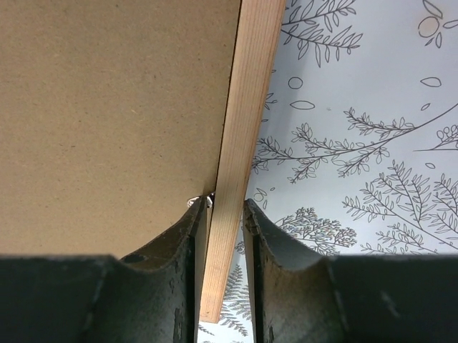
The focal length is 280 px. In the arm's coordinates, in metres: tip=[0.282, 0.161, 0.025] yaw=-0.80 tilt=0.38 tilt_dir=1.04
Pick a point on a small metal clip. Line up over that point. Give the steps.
Small metal clip: at (210, 198)
Where the gripper would land: (223, 205)
Gap right in the image ~ -0.008 m
Gap up in the image ~ -0.002 m
Image right, in the arm's axes = (cos(yaw), sin(yaw)) = (cos(-0.80), sin(-0.80)) = (0.697, -0.717)
Image up, in the arm's axes = (-sin(yaw), cos(yaw)) = (0.717, 0.697)
Move = gap right * image right + gap up * image up = -0.008 * (0.697, -0.717) + (-0.002) * (0.717, 0.697) = (-0.007, 0.004) m
Goal = tip + move = (0.282, 0.161) + (-0.007, 0.004) = (0.275, 0.165) m
Length of the move = sqrt((-0.007)**2 + 0.004**2) = 0.008 m
Already lined up (within 0.02 m)? 0.008 < 0.02, so yes
